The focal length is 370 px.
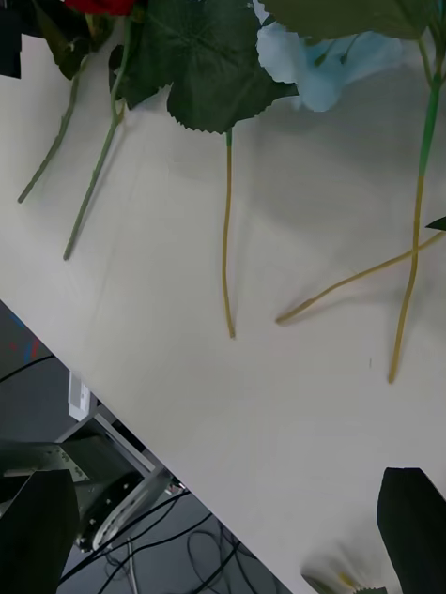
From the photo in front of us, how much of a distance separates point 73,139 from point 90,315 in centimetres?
19.6

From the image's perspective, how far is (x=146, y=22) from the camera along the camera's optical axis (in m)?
0.280

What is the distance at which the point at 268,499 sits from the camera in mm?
315

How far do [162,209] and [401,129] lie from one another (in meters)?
0.203

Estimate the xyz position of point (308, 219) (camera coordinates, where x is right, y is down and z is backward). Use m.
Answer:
(0.062, -0.057, -0.271)

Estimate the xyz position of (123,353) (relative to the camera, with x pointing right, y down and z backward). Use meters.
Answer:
(-0.106, 0.060, -0.394)

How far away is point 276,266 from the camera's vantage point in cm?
28.8

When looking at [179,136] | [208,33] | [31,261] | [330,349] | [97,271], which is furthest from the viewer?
[31,261]

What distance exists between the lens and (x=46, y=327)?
1.534ft

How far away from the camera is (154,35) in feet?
0.903

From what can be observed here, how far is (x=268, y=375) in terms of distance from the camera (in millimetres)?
302

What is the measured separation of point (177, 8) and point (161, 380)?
0.306 metres

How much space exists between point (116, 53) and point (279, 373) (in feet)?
1.044

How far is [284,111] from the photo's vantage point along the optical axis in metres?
0.272

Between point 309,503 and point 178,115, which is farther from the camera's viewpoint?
point 309,503

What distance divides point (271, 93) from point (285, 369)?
0.195 metres

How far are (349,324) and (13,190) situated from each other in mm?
450

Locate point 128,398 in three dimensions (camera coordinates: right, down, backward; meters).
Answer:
(-0.103, 0.110, -0.398)

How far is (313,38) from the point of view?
0.612ft

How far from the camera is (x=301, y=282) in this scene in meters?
0.278

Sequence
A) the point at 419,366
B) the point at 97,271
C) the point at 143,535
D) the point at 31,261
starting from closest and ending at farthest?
1. the point at 419,366
2. the point at 97,271
3. the point at 31,261
4. the point at 143,535

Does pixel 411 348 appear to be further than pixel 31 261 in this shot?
No

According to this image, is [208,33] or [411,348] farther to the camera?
[411,348]
